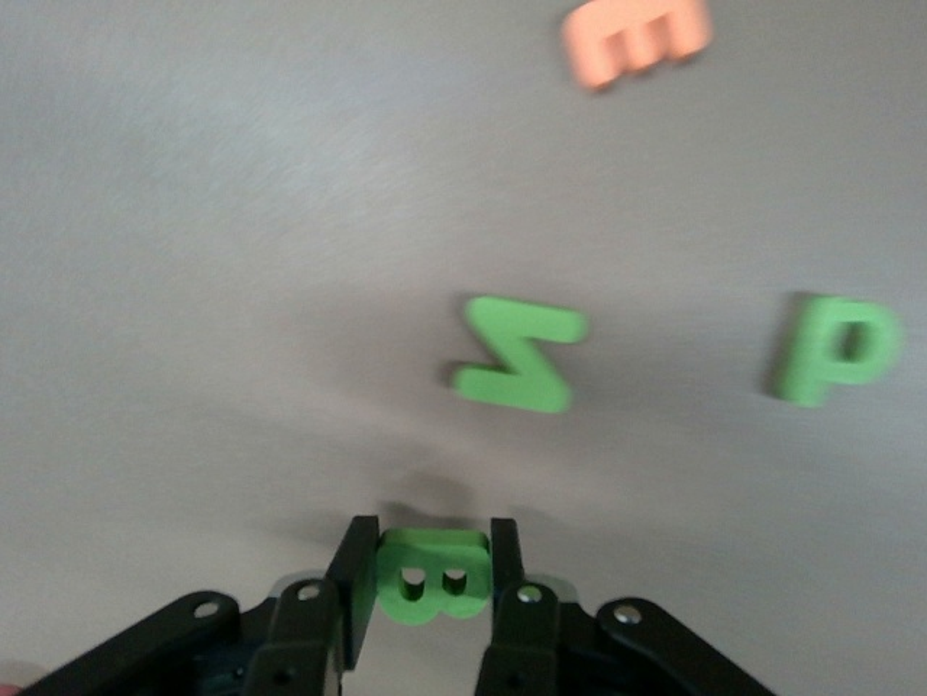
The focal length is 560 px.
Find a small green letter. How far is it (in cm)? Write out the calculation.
Position in the image: (848, 340)
Opposite edges: (793, 340), (885, 370)
Apparent span = √((885 - 793)² + (370 - 340)²) = 97 px
Actual span ≈ 2.6 cm
Distance = focal length × actual span / apparent span = 560 × 2.6 / 97 = 15.0 cm
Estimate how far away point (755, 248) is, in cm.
16.0
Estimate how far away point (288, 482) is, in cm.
17.1
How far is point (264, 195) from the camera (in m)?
0.157
